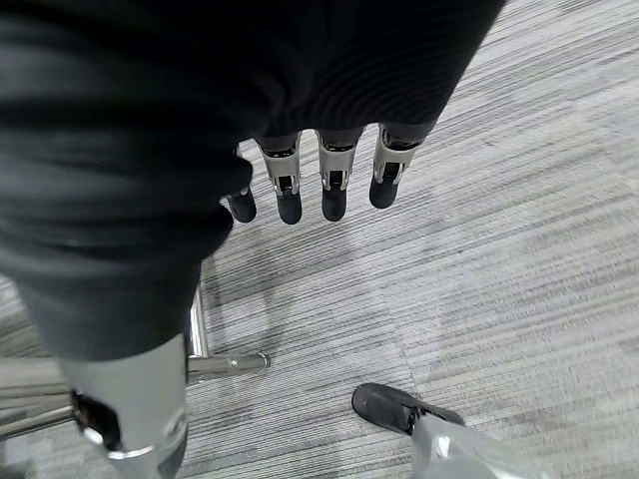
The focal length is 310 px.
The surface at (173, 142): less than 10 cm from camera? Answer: Yep.
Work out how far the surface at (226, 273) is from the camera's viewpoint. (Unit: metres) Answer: 0.698 m.
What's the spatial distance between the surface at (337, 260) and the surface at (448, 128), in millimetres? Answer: 338 mm.
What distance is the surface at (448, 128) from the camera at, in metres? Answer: 0.620 m.
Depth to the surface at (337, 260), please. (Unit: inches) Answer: 24.8 in.
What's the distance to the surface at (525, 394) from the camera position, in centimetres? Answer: 51.1 cm.
